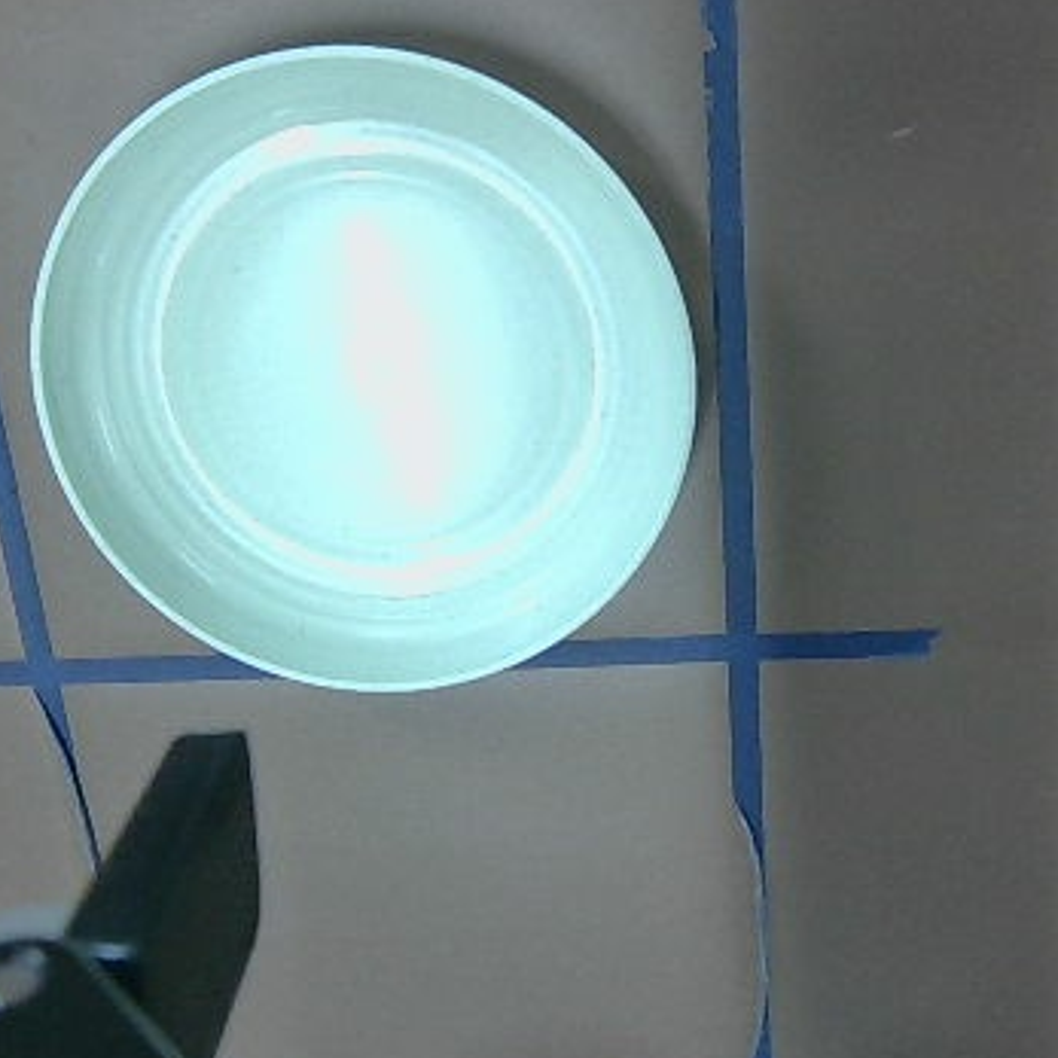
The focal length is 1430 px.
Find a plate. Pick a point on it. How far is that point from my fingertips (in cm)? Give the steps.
Where the fingertips would meet: at (678, 763), depth ≈ 15.9 cm
Plate: at (364, 346), depth ≈ 43.2 cm
Forward = object depth - fingertip depth = 43.2 - 15.9 = 27.3 cm
Right of the fingertips ≈ -7.6 cm
Down from the fingertips ≈ -6.0 cm
Distance = √(forward² + right² + down²) = √(27.3² + (-7.6)² + (-6.0)²) = 29.0 cm
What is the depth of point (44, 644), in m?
0.483
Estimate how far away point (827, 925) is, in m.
0.497
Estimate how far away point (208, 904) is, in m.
0.126
